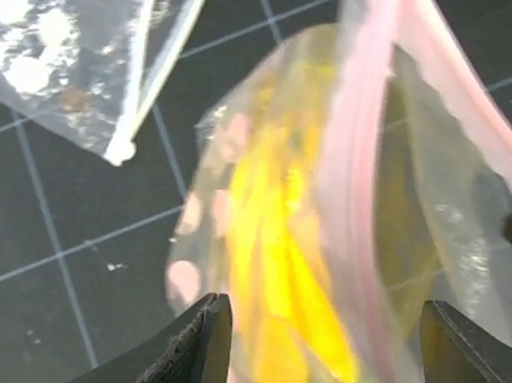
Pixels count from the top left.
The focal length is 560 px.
Input: sideways move needed to align with the bag @ x=59, y=3? Tell me briefly.
Output: 20.5 cm left, roughly.
Input: With 80 cm more along my pointing direction, would I still be short of the bag @ x=59, y=3? Return a boolean.
Output: False
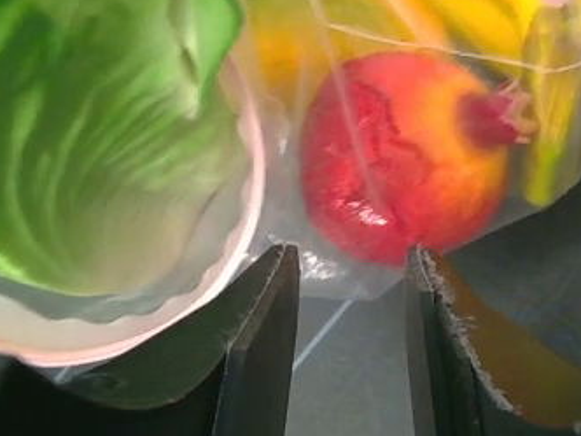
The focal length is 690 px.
Input: sideways move needed to align with the lettuce @ x=18, y=11? Tell me briefly.
Output: 4.0 cm left, roughly.
Input: With 3 cm more along my pointing direction, would I still be short of the red fruit? Return a boolean.
Output: True
